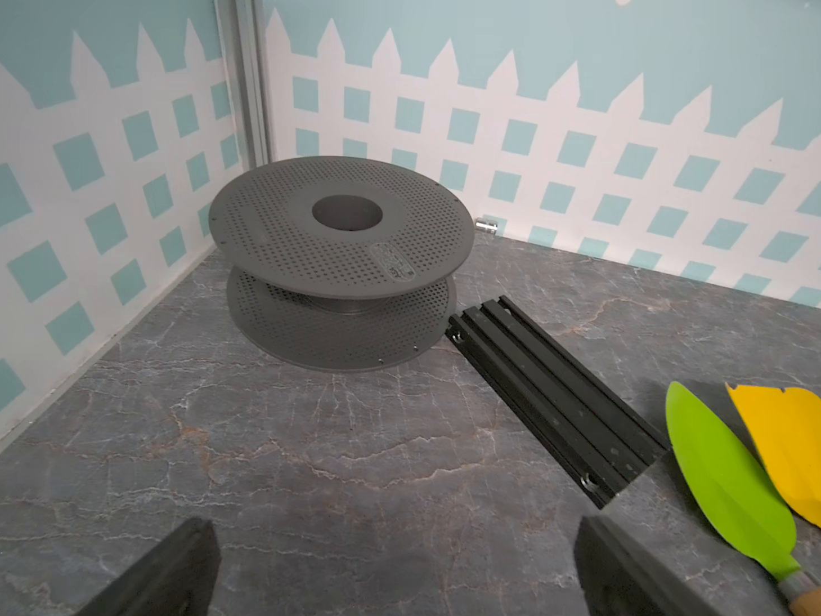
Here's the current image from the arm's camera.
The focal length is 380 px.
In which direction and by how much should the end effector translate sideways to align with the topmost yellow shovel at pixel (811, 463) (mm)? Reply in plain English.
Something like 273 mm to the right.
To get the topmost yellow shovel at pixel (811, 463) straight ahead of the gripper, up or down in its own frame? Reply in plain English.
The gripper should go down.
